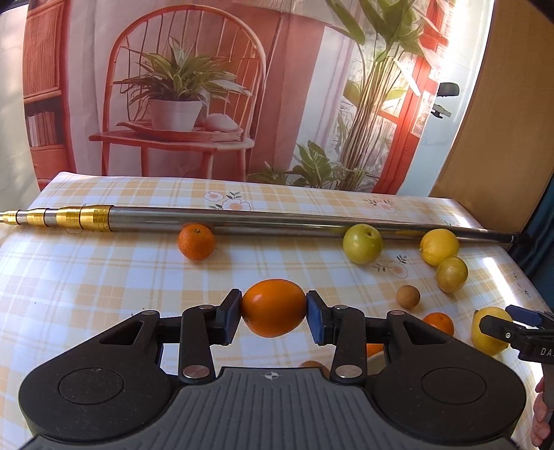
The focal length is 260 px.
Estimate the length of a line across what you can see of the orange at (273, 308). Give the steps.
True size ~ 3.1 cm
Edges: (268, 279), (279, 336)
Size in the image = sqrt((279 - 268)**2 + (336 - 279)**2) = 58 px
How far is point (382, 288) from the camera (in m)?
0.275
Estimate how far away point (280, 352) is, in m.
0.198
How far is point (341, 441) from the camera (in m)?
0.037
